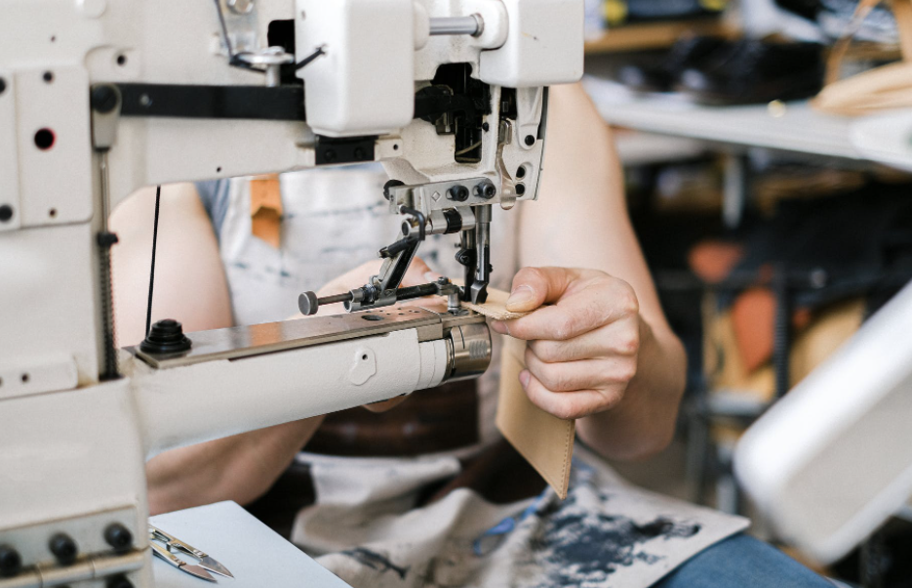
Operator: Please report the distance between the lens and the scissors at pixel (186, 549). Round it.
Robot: 92 cm.
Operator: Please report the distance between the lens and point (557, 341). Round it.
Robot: 97 cm.
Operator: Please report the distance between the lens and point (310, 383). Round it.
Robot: 89 cm.
